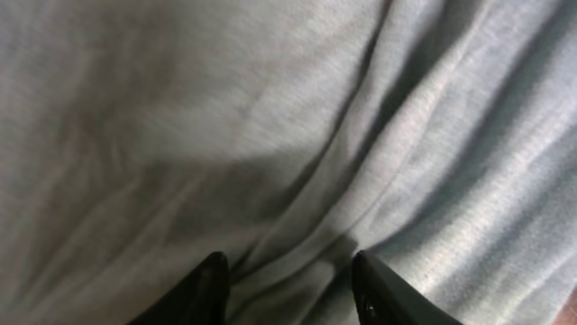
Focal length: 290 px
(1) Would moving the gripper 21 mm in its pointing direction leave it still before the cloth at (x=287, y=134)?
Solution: yep
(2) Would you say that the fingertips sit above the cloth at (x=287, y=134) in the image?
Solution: nope
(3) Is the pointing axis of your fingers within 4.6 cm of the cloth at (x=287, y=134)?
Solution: yep
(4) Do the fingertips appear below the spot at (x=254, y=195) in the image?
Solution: yep
